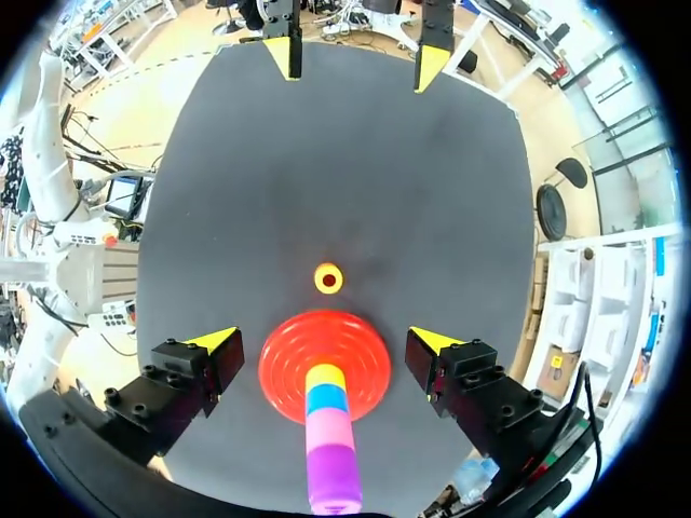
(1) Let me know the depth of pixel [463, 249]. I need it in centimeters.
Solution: 28.7 centimeters
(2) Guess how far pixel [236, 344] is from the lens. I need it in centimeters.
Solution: 10.1 centimeters
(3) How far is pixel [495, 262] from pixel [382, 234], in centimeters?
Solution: 19.1 centimeters
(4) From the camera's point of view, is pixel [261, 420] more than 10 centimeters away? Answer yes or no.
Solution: Yes
